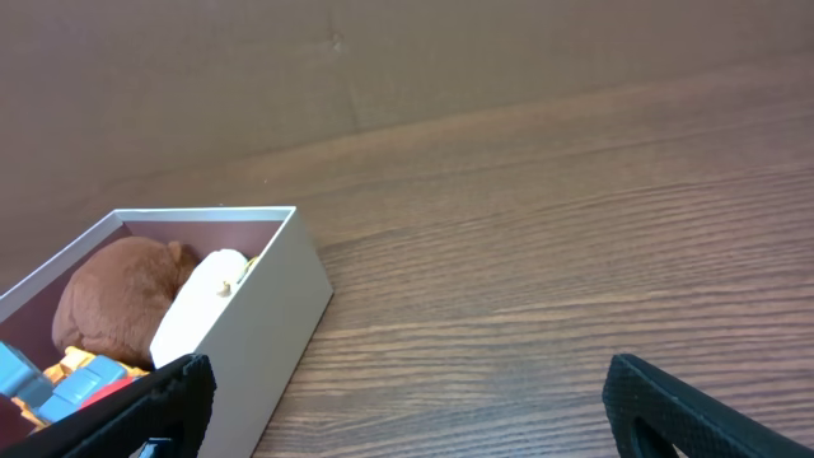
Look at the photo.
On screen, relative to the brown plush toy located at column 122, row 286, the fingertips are lower.
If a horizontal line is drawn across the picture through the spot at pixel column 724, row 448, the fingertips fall above it.
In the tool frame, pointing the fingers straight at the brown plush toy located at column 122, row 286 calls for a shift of 20.6 cm to the left and 9.3 cm down.
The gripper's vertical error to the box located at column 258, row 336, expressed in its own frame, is 10.1 cm down.
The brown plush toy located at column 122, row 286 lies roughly 29.0 cm from the fingertips.
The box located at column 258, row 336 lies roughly 19.4 cm from the fingertips.
